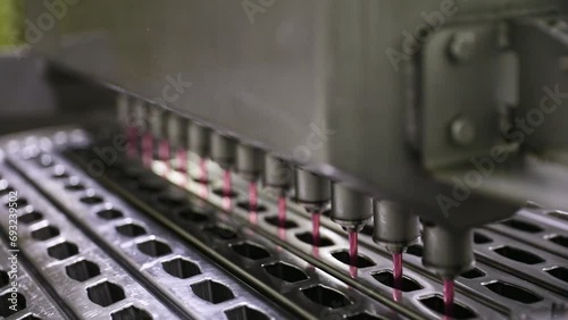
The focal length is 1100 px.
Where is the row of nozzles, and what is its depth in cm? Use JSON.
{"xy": [306, 186], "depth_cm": 107.0}
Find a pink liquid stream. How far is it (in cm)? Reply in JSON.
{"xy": [352, 253], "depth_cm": 111.6}
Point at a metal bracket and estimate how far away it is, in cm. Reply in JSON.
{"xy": [466, 92], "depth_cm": 81.6}
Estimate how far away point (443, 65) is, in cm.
81.1
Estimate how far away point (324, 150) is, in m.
0.819
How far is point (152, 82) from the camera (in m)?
1.088
